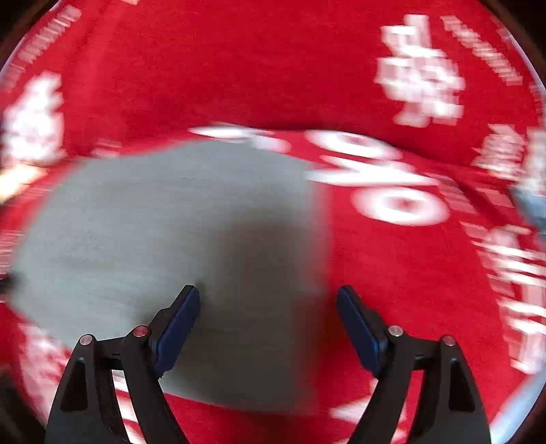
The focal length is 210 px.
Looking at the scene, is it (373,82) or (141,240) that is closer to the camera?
(141,240)

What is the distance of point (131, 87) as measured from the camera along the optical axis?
8.58 inches

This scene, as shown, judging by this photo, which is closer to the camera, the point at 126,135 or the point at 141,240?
the point at 141,240

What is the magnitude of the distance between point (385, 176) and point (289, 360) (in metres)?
0.24

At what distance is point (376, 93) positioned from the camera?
23.2cm

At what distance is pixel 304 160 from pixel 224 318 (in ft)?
0.67

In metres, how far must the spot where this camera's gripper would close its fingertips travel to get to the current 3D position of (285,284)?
0.02

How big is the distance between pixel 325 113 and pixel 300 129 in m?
0.05

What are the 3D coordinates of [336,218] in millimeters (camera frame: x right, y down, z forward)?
(63, -13, 186)

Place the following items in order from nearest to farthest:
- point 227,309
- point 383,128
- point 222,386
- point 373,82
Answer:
point 222,386 → point 227,309 → point 373,82 → point 383,128

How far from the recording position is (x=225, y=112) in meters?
0.28

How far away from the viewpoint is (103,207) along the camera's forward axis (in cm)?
19.0

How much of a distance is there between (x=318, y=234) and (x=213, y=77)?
254 mm

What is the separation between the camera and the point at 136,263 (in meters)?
0.15

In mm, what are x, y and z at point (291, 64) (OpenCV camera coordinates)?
(31, -226, 215)

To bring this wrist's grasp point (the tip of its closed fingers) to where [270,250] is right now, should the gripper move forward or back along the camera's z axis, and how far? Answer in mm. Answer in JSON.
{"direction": "forward", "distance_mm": 35}

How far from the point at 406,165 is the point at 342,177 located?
14.6cm

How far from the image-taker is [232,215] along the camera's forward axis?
0.18 metres

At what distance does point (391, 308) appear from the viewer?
131 millimetres

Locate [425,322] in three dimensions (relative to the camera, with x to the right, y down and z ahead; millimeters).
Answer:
(125, 71, 121)

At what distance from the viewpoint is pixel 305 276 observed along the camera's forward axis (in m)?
0.15

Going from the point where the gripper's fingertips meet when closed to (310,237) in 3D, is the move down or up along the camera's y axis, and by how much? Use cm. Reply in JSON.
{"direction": "up", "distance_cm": 3.3}

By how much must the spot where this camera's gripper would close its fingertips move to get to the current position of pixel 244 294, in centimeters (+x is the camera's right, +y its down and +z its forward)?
(-1.8, 0.7, 1.3)

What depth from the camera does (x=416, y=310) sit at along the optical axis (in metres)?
0.13

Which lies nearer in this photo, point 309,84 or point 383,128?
point 309,84

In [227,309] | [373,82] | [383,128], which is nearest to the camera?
[227,309]
